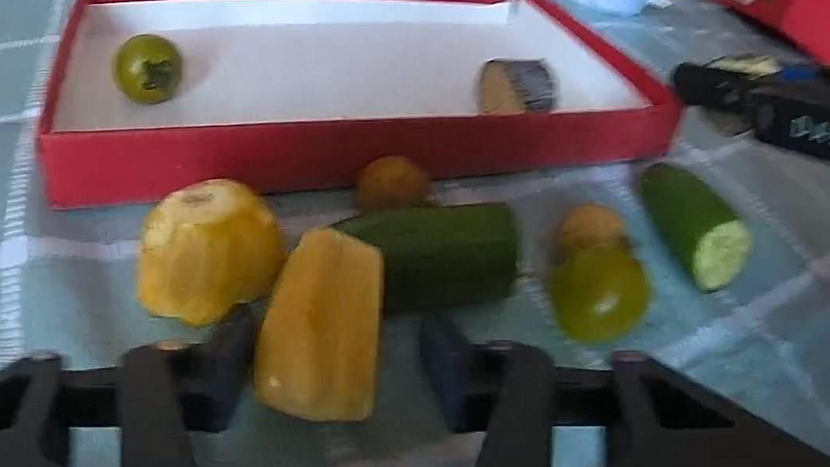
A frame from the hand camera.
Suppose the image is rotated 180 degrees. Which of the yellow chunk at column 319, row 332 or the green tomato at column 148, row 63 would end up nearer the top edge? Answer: the yellow chunk
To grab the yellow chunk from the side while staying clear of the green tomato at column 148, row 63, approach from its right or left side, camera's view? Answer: right
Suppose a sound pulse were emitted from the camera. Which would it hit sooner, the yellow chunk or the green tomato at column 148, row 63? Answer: the yellow chunk
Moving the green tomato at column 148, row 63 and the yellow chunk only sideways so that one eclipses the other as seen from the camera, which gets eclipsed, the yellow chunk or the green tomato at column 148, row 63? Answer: the green tomato
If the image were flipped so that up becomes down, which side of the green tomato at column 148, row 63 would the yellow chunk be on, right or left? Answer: right
